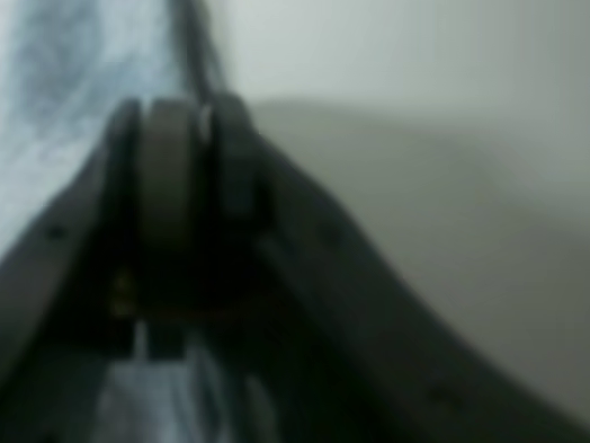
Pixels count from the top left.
Compare the depth of the spot at (160, 168) and the spot at (17, 361). Which is farther?
the spot at (160, 168)
From this vantage point, how far off is the spot at (234, 79)?
10.9 centimeters
am i right that the spot at (419, 147) is further from camera than the spot at (328, 224)
yes
How long would a straight line from the spot at (234, 79) to the spot at (17, 361) be?
6.6 centimeters
The spot at (530, 286) is how far from the camera?
10.4 centimeters
